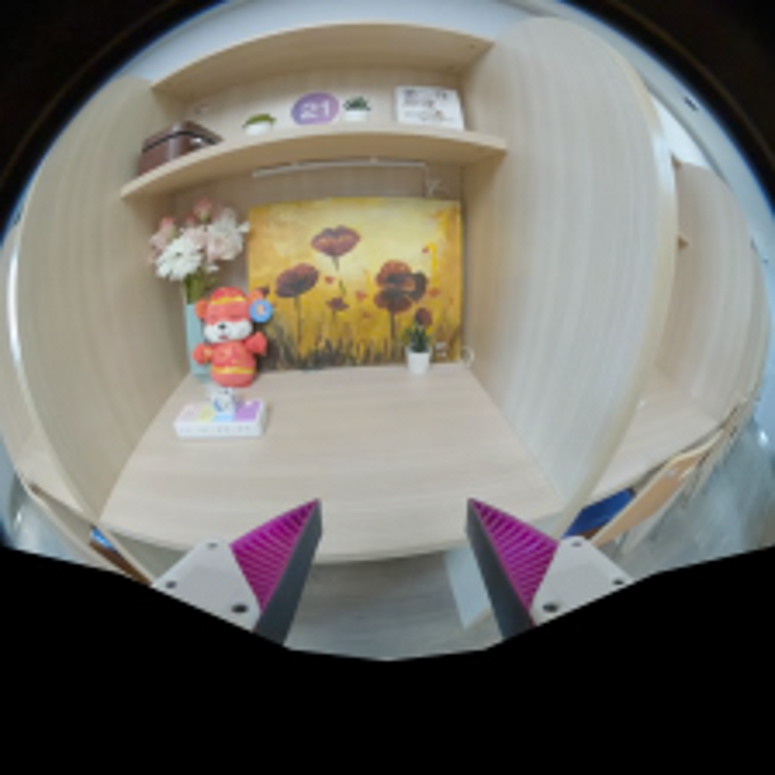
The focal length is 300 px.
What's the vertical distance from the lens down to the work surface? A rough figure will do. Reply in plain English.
The lens's height over the work surface is 13 inches.
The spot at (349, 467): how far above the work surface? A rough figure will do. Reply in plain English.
Relative to the work surface, the height of the spot at (349, 467) is 0 inches.
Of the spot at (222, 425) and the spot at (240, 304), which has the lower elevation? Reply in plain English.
The one that's lower is the spot at (222, 425).
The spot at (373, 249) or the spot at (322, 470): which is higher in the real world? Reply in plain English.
The one that's higher is the spot at (373, 249).
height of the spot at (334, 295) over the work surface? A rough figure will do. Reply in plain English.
The spot at (334, 295) is 7 inches above the work surface.
